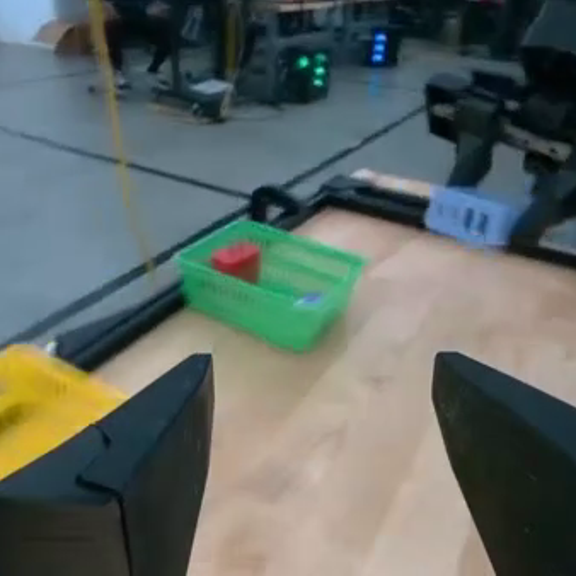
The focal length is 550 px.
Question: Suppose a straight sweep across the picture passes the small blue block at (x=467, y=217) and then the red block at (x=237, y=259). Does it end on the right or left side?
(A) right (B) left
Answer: (B) left

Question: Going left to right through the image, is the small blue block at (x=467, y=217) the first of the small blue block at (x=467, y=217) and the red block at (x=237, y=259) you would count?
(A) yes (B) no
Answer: (B) no

